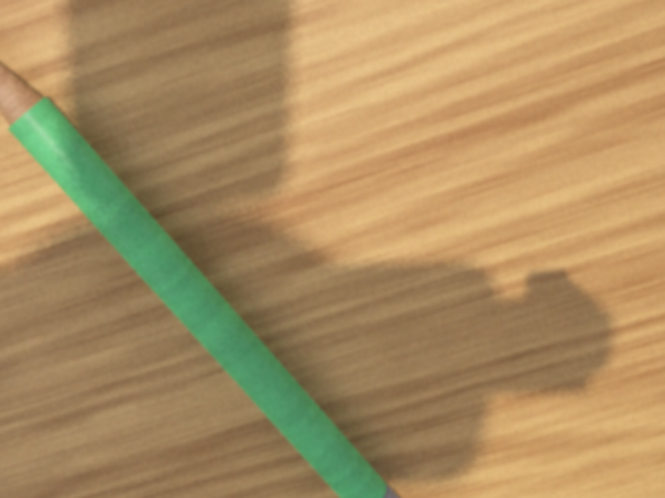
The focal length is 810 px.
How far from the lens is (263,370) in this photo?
0.477 ft

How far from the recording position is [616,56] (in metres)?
0.145

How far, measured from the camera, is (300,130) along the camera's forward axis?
5.55 inches

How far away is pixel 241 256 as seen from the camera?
146 mm

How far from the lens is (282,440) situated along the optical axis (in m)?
0.159

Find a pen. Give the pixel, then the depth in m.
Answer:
(192, 299), 0.139 m
